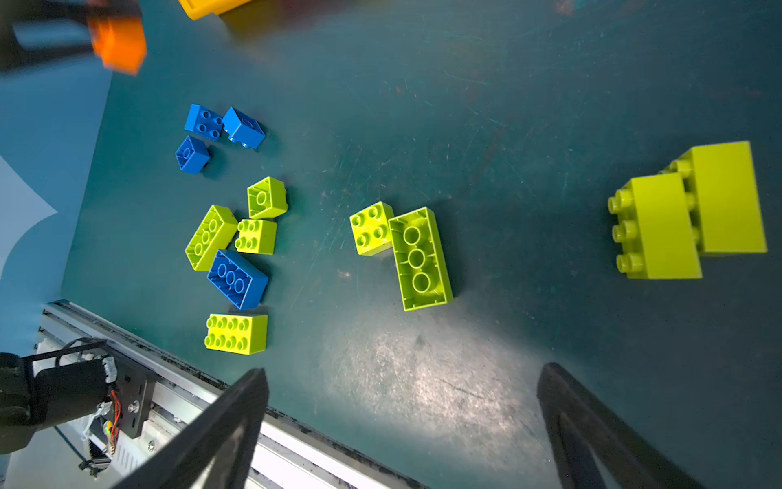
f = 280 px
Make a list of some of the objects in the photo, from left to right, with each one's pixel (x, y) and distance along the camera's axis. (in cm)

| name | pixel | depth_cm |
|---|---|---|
| orange plastic block | [120, 43] | 20.2 |
| blue toy brick | [192, 155] | 33.6 |
| blue toy brick | [205, 123] | 33.9 |
| lime green toy brick | [218, 228] | 29.6 |
| blue toy brick | [240, 128] | 29.1 |
| blue toy brick | [242, 283] | 27.1 |
| yellow plastic object | [242, 335] | 25.6 |
| lime green toy brick | [256, 236] | 26.9 |
| lime green toy brick | [266, 198] | 26.9 |
| lime green toy brick | [372, 233] | 21.1 |
| lime green toy brick | [422, 275] | 19.4 |
| yellow plastic object | [655, 234] | 13.3 |

